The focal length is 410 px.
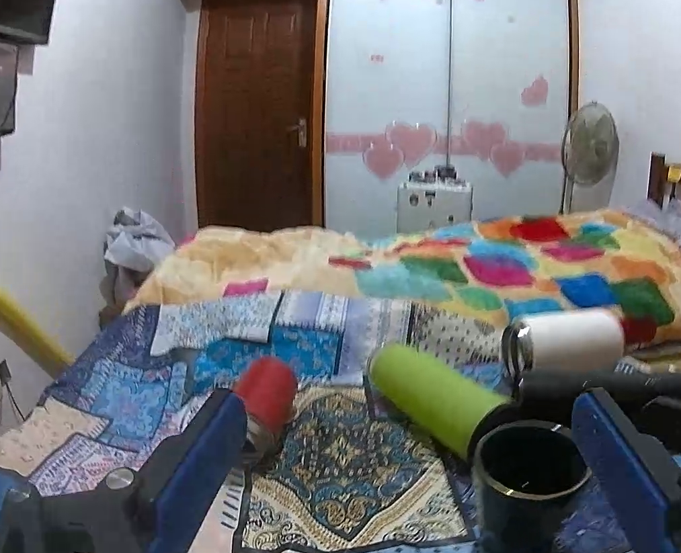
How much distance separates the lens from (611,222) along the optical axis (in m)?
1.218

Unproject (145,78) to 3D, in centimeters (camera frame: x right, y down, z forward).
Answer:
(-117.4, -111.4, 200.9)

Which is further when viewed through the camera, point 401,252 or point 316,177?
point 316,177

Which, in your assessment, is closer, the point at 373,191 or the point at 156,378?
the point at 156,378

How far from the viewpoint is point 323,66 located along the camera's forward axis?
2034 mm

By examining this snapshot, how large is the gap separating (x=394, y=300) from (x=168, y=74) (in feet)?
8.025

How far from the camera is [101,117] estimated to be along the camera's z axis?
1.595m

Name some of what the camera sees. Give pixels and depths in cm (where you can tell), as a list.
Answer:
- colourful blanket [511, 267]: 94.1 cm
- dark cup [528, 489]

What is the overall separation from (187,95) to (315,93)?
1.148 m

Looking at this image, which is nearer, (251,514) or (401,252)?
(251,514)

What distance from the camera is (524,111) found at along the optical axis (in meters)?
2.106

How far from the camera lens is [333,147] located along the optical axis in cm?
221.3

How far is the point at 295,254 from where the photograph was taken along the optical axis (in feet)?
3.255

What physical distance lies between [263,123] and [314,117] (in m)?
0.734

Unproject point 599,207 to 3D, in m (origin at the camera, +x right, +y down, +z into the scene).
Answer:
(1.429, -0.392, 1.955)

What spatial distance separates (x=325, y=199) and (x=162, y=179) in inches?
42.30

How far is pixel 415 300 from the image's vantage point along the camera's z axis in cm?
73.4

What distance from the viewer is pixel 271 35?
2.506 metres
